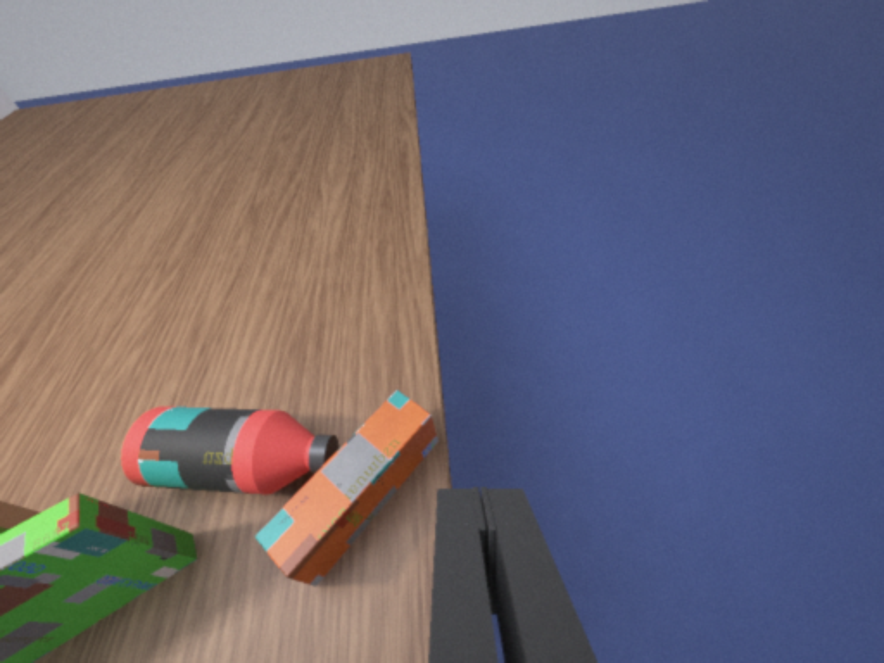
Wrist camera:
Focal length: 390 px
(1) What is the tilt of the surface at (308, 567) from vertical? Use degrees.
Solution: 1 degree
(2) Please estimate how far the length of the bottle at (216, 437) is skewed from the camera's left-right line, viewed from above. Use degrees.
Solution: 5 degrees
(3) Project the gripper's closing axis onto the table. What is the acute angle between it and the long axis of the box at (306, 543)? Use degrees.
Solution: 50 degrees
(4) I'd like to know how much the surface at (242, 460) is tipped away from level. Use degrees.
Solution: 33 degrees
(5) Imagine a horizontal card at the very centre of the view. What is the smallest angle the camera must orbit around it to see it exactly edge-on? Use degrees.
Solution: 51 degrees
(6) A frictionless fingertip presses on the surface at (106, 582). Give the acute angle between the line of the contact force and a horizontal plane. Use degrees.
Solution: 0 degrees
